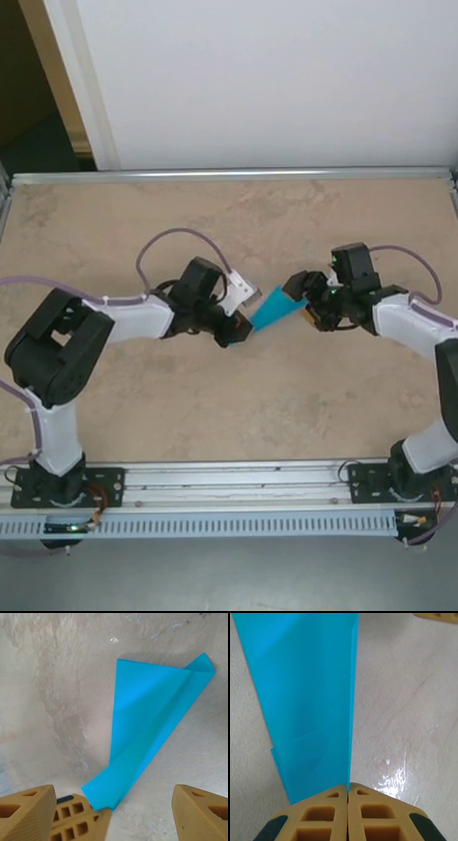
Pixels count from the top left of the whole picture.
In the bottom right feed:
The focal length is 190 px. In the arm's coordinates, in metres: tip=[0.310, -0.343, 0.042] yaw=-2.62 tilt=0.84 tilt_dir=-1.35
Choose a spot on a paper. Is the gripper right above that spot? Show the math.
Paper: pixel (308, 704)
Going straight down, the gripper lands at: (333, 791)
Offset right in the picture ≈ -0.019 m
Offset up in the picture ≈ 0.054 m
Picture right, in the arm's axes = (cos(yaw), sin(yaw)) = (cos(-2.62), sin(-2.62)) = (-0.867, -0.498)
Picture up, in the arm's axes = (-sin(yaw), cos(yaw)) = (0.498, -0.867)
Move = offset right * picture right + offset up * picture up = -0.019 * (-0.867, -0.498) + 0.054 * (0.498, -0.867) = (0.043, -0.037) m
Goal = tip + move = (0.310, -0.343) + (0.043, -0.037) = (0.353, -0.380) m
Length of the move = sqrt(0.043^2 + (-0.037)^2) = 0.057 m
Lined up (within 0.02 m)? 0.057 >= 0.02, so no
